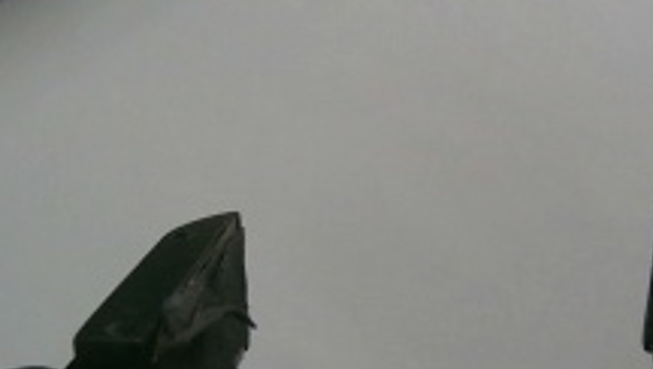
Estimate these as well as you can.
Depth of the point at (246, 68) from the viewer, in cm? The point at (246, 68) sits about 30cm away.
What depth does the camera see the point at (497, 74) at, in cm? 27cm.
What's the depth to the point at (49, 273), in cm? It's about 25cm away.
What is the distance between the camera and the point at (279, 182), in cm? 26cm from the camera.
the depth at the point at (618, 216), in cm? Estimated at 23cm.
